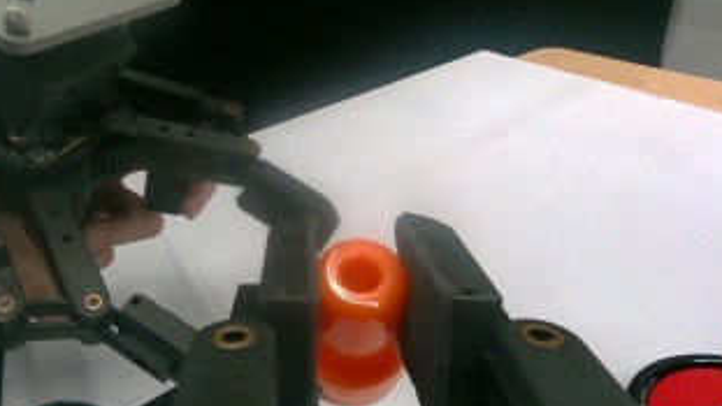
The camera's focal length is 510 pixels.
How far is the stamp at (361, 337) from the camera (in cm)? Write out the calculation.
True size ~ 3.1 cm
Edge pixels: (360, 405), (364, 240)
Apparent size = sqrt((364 - 360)**2 + (405 - 240)**2) = 165 px
Depth = focal length * true size / apparent size = 510 * 3.1 / 165 = 9.6 cm
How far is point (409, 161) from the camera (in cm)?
38.1
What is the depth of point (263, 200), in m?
0.202
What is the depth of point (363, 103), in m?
0.484
